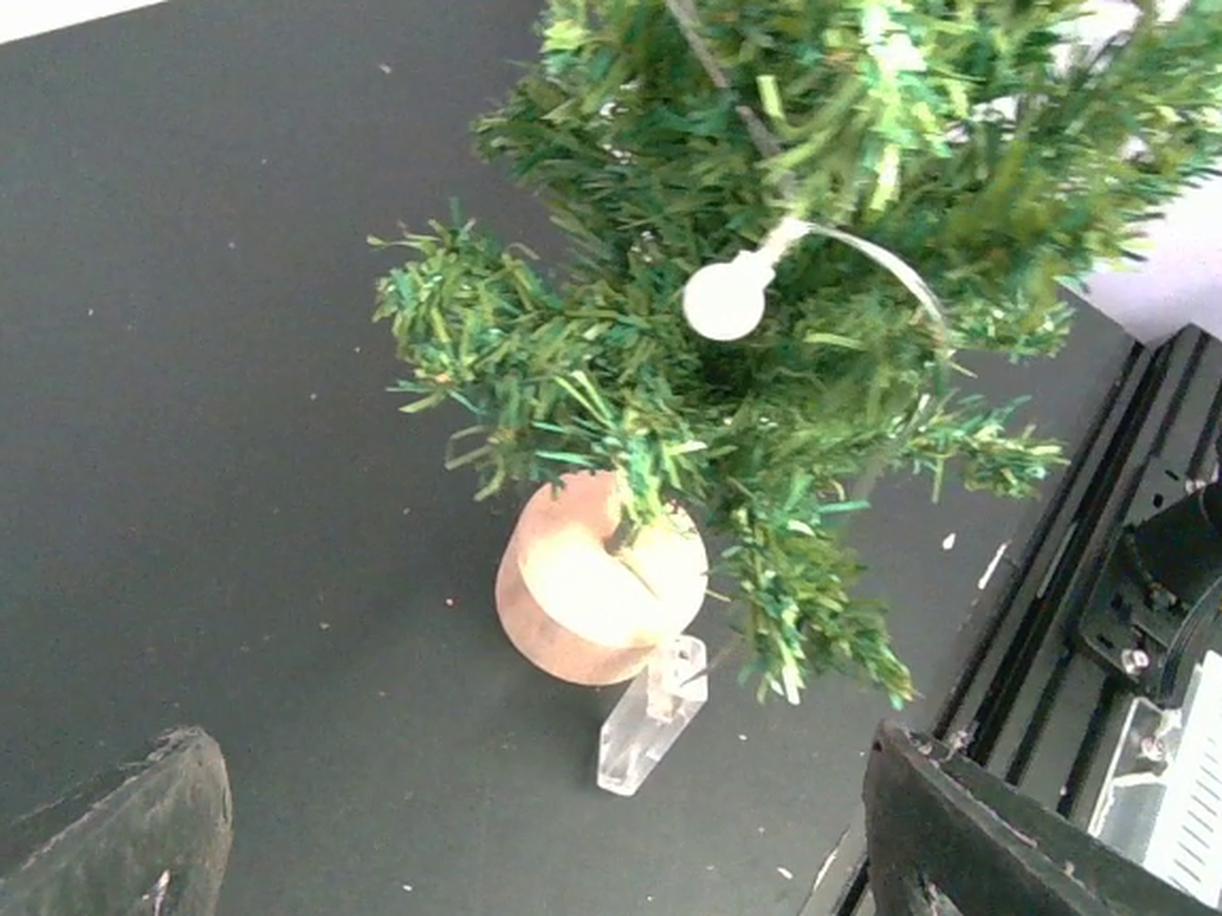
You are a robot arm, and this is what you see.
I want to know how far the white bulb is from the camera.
I'd say 0.170 m.
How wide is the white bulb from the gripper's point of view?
Somewhere near 0.016 m.
